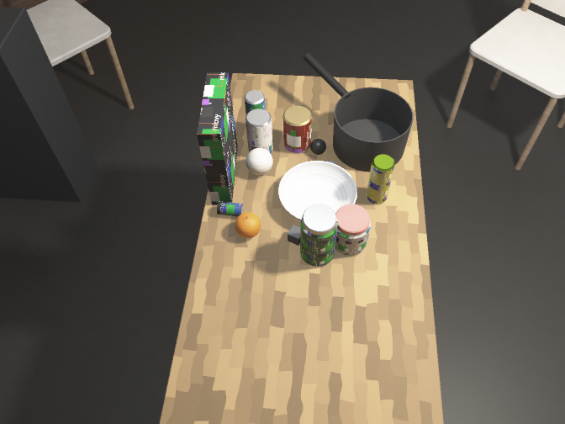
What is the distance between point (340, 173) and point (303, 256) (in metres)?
0.258

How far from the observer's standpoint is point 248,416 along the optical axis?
3.371 feet

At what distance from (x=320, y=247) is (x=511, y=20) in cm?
175.9

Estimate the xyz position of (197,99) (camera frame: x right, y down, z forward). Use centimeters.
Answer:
(-44.3, -58.2, 273.6)

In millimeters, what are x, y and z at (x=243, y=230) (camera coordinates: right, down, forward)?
(-91, 44, 1228)

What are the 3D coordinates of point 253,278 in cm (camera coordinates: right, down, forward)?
(-6.6, 15.1, 120.4)

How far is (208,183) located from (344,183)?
0.340 metres

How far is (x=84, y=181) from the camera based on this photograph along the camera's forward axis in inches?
93.65

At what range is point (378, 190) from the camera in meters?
1.270

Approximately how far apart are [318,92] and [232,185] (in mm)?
436

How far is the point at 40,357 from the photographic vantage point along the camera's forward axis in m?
1.945

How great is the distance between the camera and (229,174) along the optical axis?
1264 mm

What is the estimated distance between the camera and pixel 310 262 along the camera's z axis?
3.957 ft

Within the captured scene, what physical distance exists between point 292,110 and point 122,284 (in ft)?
3.763

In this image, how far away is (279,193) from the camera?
1290mm

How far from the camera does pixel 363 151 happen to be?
1.321 m

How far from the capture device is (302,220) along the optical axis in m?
1.133

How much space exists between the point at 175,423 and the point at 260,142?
0.697 m
